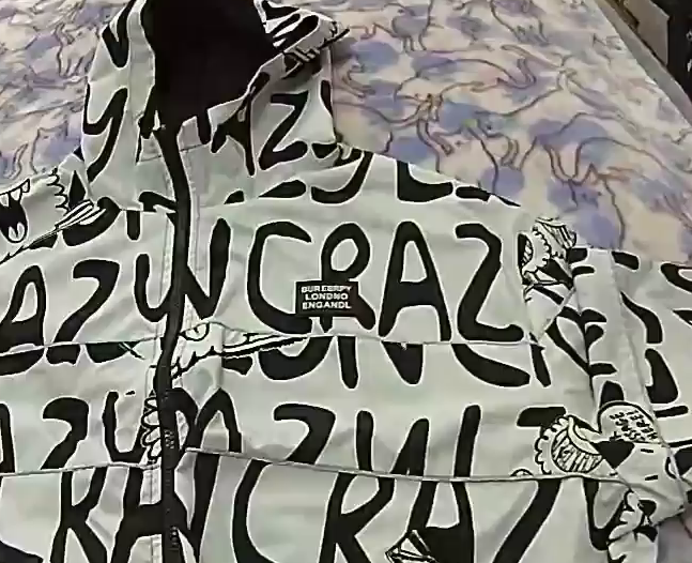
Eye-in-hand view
Tell me the distance between the camera and the point at [35, 185]. [inches]
Answer:
21.8
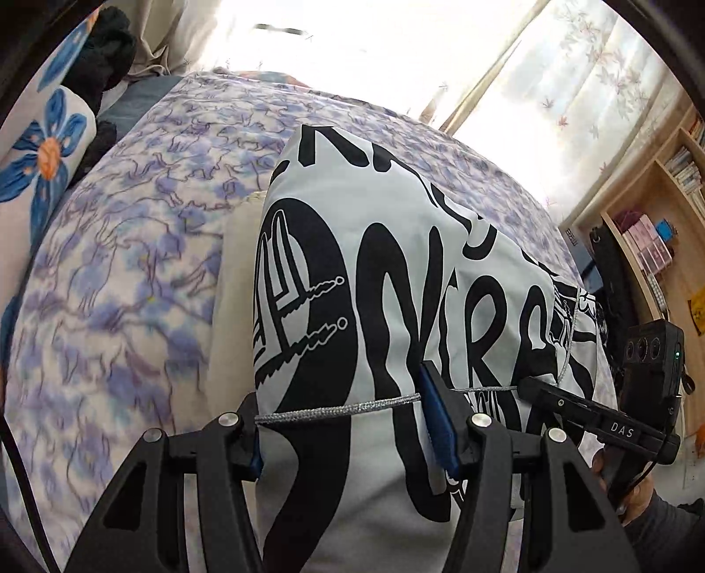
Tell me the distance between the camera and the point at [431, 147]. [inches]
Answer:
26.5
